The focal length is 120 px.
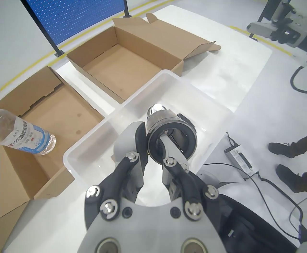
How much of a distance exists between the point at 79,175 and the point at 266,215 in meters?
0.906

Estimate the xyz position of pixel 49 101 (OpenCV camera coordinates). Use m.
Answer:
(-0.335, -0.098, 0.362)

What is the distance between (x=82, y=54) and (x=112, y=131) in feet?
1.099

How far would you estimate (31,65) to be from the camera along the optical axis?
1.580 meters

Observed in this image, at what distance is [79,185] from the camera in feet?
0.897

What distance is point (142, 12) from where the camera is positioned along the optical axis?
2.093 metres

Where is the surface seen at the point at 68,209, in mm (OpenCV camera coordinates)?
(-195, 181, 253)

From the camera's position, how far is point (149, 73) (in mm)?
400

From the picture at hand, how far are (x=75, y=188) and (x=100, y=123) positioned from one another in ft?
0.598

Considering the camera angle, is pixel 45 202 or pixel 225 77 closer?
pixel 45 202

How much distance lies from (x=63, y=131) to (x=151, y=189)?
0.294 meters

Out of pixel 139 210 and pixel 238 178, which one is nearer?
pixel 139 210

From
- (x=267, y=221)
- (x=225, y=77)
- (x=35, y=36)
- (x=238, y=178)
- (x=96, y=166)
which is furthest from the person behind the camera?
(x=35, y=36)

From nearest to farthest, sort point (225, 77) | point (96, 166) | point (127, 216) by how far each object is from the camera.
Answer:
point (127, 216), point (96, 166), point (225, 77)

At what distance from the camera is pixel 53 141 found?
295 mm

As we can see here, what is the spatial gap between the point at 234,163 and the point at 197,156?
0.888 metres

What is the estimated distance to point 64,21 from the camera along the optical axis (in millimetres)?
1538

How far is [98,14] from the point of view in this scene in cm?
178.2

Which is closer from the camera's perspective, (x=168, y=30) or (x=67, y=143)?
(x=67, y=143)

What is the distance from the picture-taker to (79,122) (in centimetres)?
33.3

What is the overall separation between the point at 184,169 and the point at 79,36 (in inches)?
107.03

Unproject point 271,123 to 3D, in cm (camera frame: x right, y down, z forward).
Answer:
(124.4, -8.1, 110.2)

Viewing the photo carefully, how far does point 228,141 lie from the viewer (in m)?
1.035
